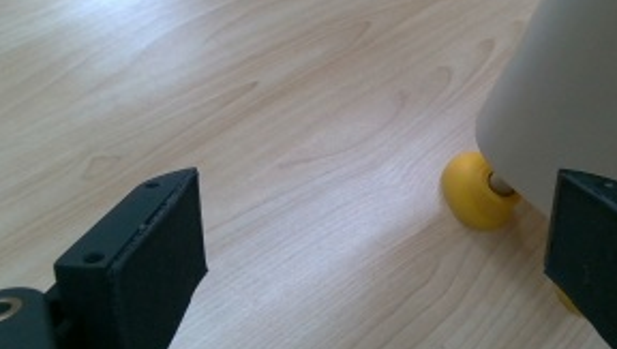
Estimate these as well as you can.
What's the distance from my viewpoint to the spot at (35, 200) (cm)?

24.1

Compared with the spot at (93, 88), is the spot at (583, 245) closer to the camera?

Yes.

From the camera's point of view, which is nearer: the spot at (405, 347) or the spot at (566, 129)?

spot at (566, 129)

Estimate the distance from the camera to the spot at (148, 155). (in cm)

25.9

Judge whether the spot at (354, 234) lies more than 60 centimetres away from the camera.

No.

I'd like to know the distance between the spot at (583, 245) and the spot at (566, 129). (in cm)

7.9

need distance the spot at (405, 347) to the spot at (93, 88)
(in cm)

22.6

How far is the spot at (354, 234) away from the spot at (148, 155) (cm)?

12.0

